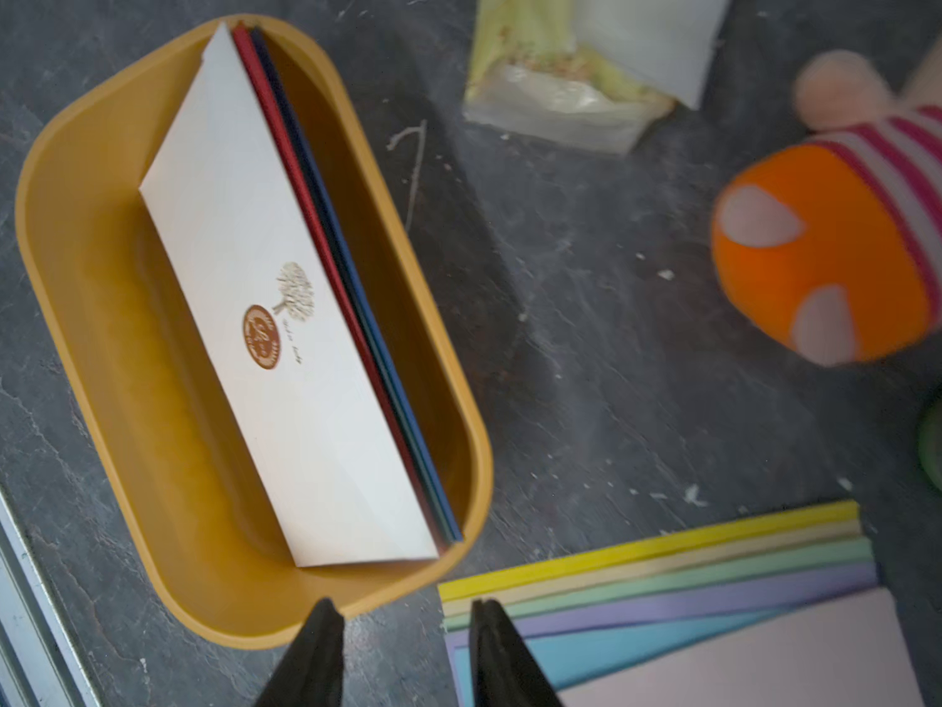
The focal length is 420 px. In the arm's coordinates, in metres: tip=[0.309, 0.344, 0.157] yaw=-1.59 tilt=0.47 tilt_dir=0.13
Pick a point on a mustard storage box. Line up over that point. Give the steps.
Mustard storage box: pixel (228, 581)
Where the gripper would land: (432, 510)
Offset right in the picture ≈ -0.103 m
Offset up in the picture ≈ -0.046 m
Picture right, in the arm's axes = (cos(yaw), sin(yaw)) = (cos(-1.59), sin(-1.59)) = (-0.019, -1.000)
Picture up, in the arm's axes = (-sin(yaw), cos(yaw)) = (1.000, -0.019)
Move = offset right · picture right + offset up · picture up = -0.103 · (-0.019, -1.000) + (-0.046) · (1.000, -0.019) = (-0.044, 0.104) m
Goal = tip + move = (0.309, 0.344) + (-0.044, 0.104) = (0.265, 0.448) m
Length of the move = √((-0.044)² + 0.104²) = 0.113 m
Lined up already (within 0.02 m)? 0.113 ≥ 0.02, so no
